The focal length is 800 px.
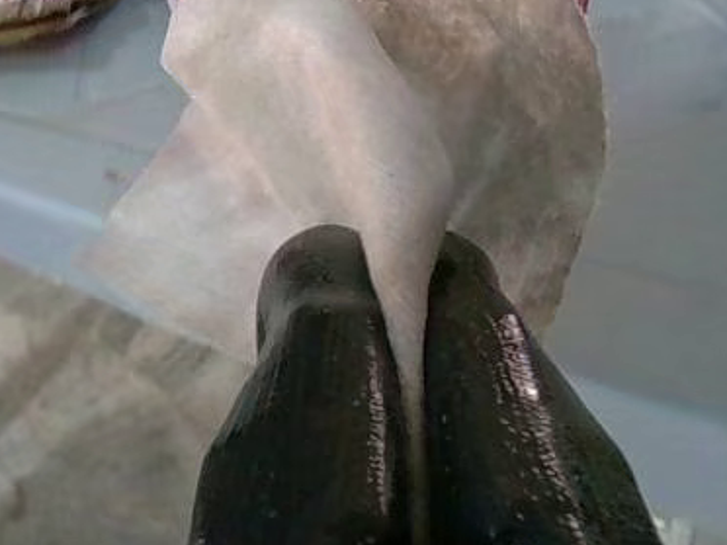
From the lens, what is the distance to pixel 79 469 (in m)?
1.014

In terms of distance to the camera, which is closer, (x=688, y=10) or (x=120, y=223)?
(x=120, y=223)

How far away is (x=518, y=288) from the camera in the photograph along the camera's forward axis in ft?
0.424

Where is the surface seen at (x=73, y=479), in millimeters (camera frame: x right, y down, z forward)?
(-364, 259, 1005)

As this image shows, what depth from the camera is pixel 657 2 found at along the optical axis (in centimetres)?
25.0

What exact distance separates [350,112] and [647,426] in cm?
9.5

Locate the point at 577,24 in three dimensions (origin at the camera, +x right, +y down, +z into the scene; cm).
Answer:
(2.9, -3.4, 10.7)

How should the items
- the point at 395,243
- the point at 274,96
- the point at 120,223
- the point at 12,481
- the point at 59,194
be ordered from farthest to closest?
the point at 12,481 → the point at 59,194 → the point at 120,223 → the point at 274,96 → the point at 395,243

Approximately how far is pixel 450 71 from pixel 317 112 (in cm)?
2.3

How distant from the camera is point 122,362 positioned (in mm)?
1118

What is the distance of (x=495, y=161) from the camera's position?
11.3cm

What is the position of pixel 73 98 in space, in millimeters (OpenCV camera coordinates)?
(-102, -61, 270)

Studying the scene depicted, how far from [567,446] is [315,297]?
0.024 m

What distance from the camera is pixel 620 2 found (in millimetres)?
253

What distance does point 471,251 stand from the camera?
0.080 meters

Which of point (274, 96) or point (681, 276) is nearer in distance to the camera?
point (274, 96)

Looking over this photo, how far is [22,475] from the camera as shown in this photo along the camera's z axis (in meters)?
1.019

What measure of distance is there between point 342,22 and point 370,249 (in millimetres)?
41

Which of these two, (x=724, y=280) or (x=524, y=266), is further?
(x=724, y=280)

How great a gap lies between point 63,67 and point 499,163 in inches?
8.91

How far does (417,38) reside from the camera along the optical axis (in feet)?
0.373

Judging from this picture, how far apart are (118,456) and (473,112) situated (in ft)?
3.276

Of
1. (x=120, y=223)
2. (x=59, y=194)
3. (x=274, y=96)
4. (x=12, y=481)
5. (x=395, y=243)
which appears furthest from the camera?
(x=12, y=481)
